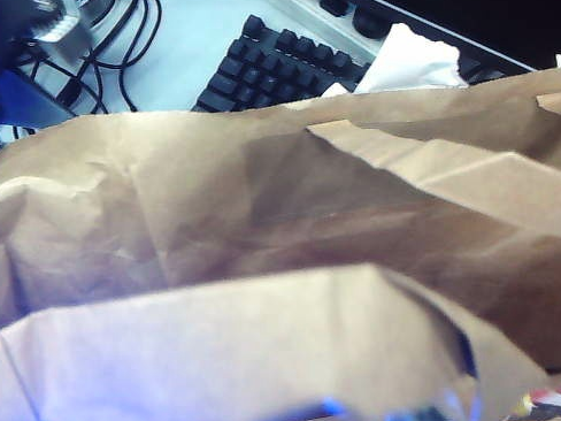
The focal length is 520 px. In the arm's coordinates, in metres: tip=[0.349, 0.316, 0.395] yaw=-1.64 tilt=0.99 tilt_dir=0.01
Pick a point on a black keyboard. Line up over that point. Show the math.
Black keyboard: at (270, 67)
Spot straight below the gripper: (278, 411)
Error right in the image ~ 0.001 m
Error up in the image ~ 0.299 m
Image right, in the arm's axes = (cos(yaw), sin(yaw)) = (cos(-1.64), sin(-1.64)) = (-0.069, -0.998)
Image up, in the arm's axes = (-sin(yaw), cos(yaw)) = (0.998, -0.069)
Move = error right * image right + error up * image up = 0.001 * (-0.069, -0.998) + 0.299 * (0.998, -0.069) = (0.298, -0.022) m
Target = tip + move = (0.349, 0.316) + (0.298, -0.022) = (0.647, 0.294) m
Length of the move = sqrt(0.298**2 + (-0.022)**2) = 0.299 m
Lined up before the move (within 0.02 m)? 0.299 >= 0.02, so no
